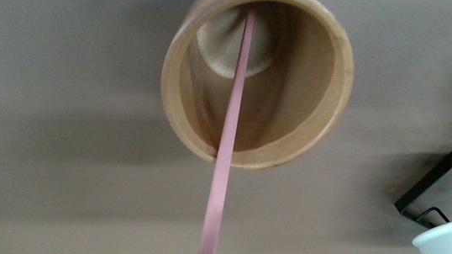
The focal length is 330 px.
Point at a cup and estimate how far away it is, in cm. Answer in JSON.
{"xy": [301, 66], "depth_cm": 18.6}
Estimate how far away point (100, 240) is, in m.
0.368
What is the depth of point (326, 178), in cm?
31.9
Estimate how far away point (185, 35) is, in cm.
12.6
